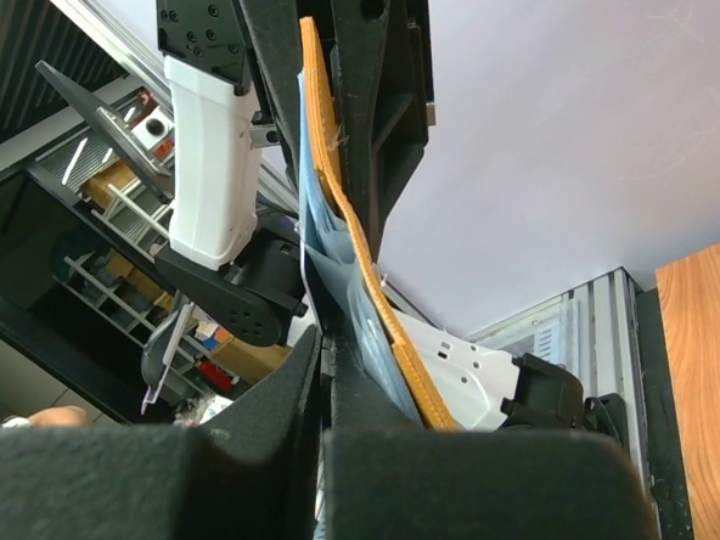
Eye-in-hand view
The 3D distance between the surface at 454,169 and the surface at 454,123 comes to 6 centimetres.
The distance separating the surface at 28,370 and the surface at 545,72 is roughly 416 centimetres.
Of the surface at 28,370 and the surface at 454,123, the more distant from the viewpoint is the surface at 28,370.
